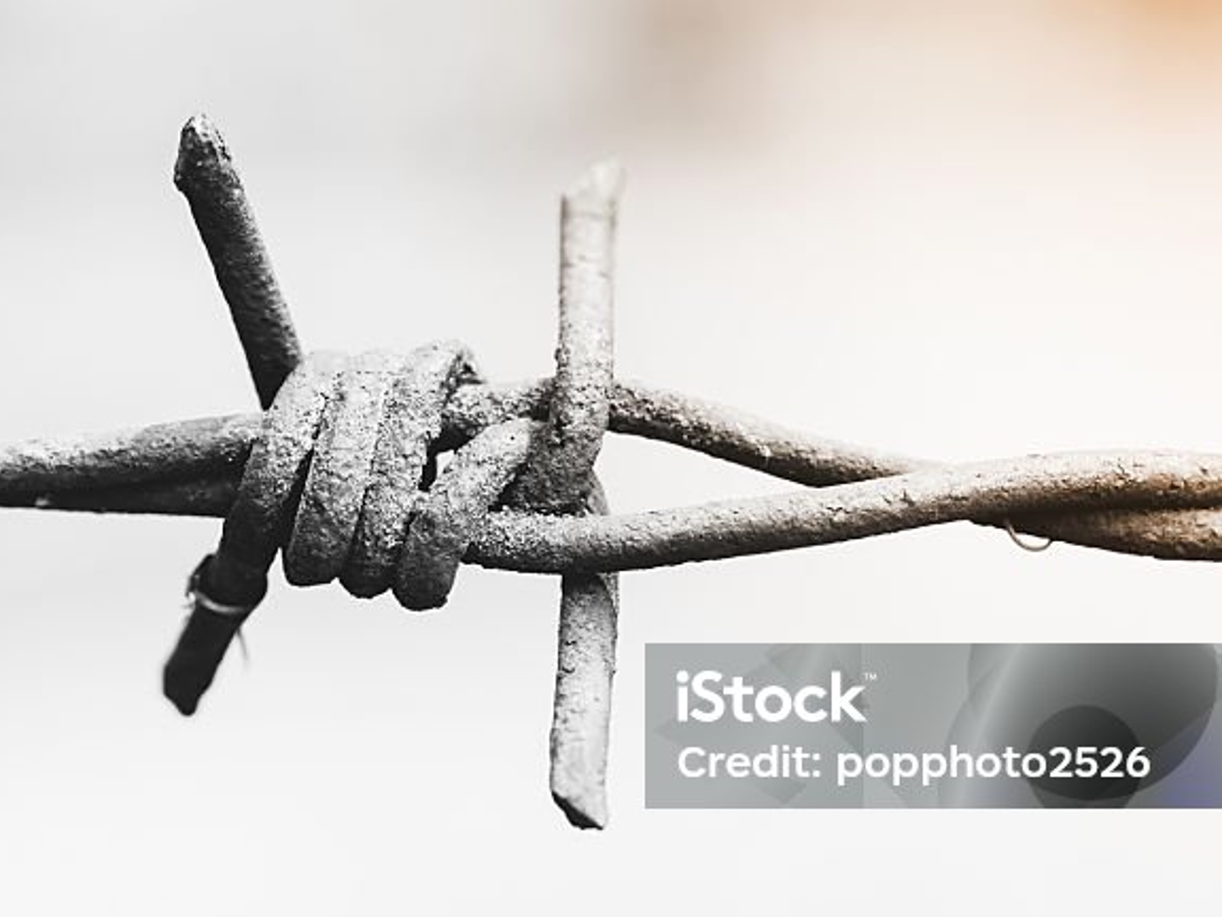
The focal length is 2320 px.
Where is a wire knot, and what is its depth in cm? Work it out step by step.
Pixel: (397, 476)
Edge pixels: (187, 124), (605, 816)
Size in the image = √((605 − 187)² + (816 − 124)²) = 808 px
Actual size ≈ 3.5 cm
Distance = focal length × actual size ÷ size in the image = 2320 × 3.5 ÷ 808 = 10.0 cm
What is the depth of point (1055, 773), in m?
0.124
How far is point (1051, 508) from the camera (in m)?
0.102
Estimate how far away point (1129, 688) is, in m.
0.128
